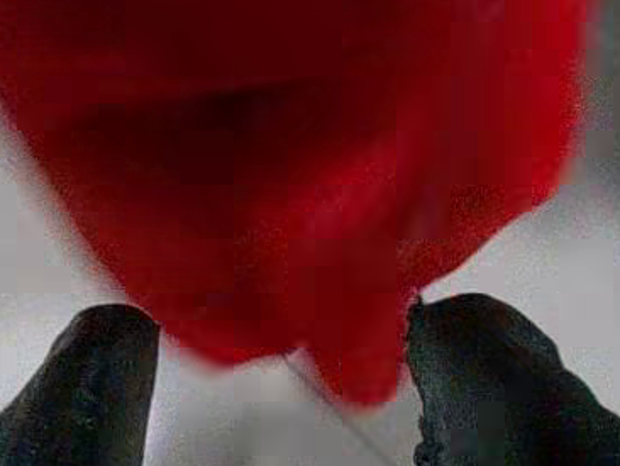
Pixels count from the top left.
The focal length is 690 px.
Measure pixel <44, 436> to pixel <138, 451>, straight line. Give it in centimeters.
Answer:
Roughly 2.7 cm.
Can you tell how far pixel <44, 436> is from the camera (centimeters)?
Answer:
Roughly 6.3 cm.
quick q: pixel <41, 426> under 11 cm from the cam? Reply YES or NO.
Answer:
YES.
